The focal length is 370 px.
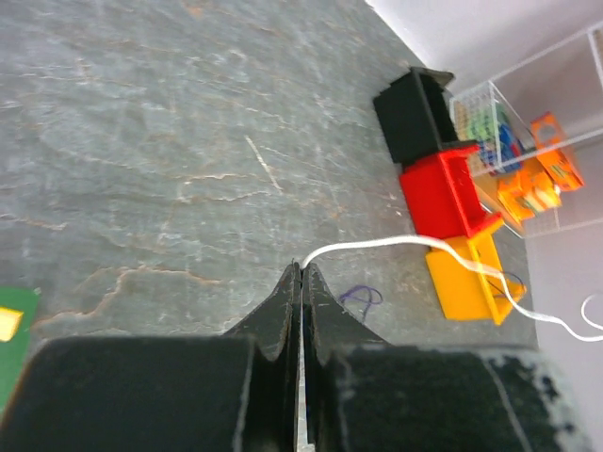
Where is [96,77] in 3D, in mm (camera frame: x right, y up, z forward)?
(-164, 116, 285)

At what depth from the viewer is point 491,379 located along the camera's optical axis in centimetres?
3.1

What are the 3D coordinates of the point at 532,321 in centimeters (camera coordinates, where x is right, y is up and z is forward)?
(48.2, -20.2, 78.2)

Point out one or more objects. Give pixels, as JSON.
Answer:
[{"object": "long thin white cable", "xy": [405, 241]}]

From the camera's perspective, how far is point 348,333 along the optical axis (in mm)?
81

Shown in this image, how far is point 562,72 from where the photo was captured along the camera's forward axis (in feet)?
2.394

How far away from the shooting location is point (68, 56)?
274 millimetres

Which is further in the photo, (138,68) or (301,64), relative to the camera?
(301,64)

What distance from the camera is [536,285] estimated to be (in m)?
0.830

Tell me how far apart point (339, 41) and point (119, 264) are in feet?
1.414

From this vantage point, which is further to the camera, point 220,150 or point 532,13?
point 532,13

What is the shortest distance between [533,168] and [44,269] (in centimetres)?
82.3

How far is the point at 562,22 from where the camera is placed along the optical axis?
63.9 centimetres

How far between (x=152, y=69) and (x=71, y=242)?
165mm

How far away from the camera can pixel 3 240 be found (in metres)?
0.224

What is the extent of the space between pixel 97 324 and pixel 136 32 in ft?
0.799

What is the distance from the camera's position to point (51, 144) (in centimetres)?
25.4

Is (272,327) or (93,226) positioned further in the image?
(93,226)
